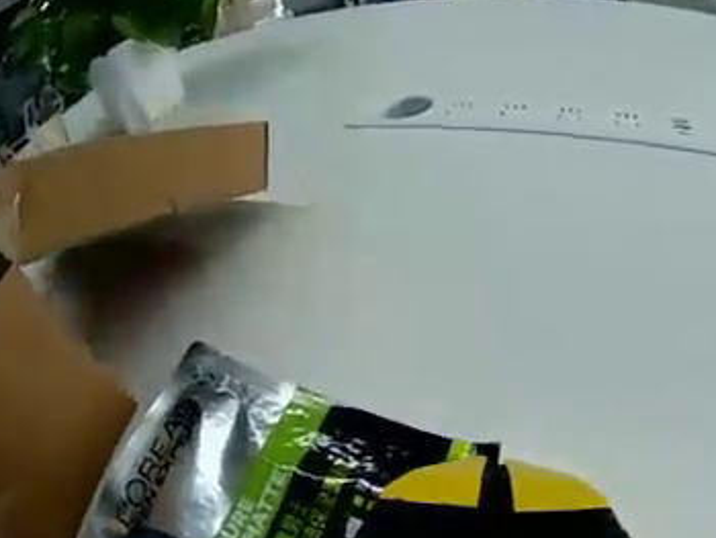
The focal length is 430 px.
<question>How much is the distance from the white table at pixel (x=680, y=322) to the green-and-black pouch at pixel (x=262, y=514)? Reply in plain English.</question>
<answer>Somewhere around 172 mm.</answer>
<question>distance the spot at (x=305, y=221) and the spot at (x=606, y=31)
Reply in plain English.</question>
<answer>I'd say 465 mm.</answer>
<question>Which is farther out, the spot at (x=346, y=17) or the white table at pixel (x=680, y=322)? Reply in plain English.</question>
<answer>It would be the spot at (x=346, y=17).</answer>
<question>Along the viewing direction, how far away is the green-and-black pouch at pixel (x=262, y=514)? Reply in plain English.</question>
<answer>Close to 131 mm.</answer>
